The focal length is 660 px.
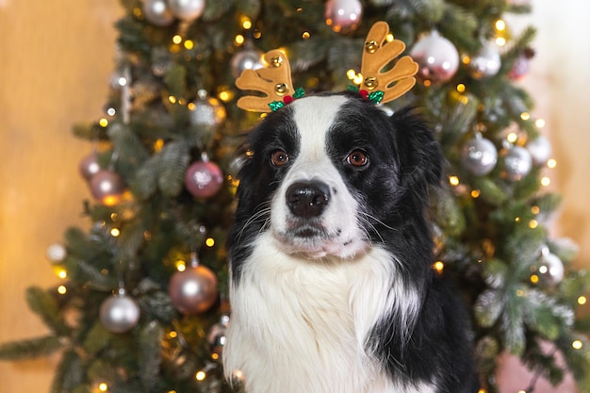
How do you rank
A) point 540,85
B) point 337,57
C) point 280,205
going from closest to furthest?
1. point 280,205
2. point 337,57
3. point 540,85

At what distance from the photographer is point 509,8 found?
241 cm

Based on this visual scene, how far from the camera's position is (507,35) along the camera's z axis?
8.30 ft

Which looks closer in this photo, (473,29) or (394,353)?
(394,353)

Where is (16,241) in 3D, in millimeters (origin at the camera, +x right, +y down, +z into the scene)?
(-1344, 218, 3205)

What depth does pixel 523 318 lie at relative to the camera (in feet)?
7.36

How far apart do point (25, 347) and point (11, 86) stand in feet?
4.36

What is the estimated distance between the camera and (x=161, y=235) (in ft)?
7.64

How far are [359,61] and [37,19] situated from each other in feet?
6.16

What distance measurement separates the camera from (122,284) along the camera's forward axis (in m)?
2.30

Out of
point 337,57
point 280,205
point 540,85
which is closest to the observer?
point 280,205

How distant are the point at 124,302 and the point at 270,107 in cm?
92

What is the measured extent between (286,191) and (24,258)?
2168 millimetres

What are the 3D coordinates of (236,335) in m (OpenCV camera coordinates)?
(-0.16, 0.36, 1.75)

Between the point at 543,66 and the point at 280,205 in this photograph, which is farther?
the point at 543,66

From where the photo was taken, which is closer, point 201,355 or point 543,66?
point 201,355

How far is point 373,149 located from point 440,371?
559 mm

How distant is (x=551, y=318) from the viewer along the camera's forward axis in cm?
220

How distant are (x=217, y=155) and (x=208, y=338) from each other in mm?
663

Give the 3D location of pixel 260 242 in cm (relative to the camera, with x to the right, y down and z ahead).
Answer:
(-9, 12, 167)

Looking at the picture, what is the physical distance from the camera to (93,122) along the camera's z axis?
2592 millimetres

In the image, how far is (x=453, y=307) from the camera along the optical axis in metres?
1.73

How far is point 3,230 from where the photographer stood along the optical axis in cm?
321
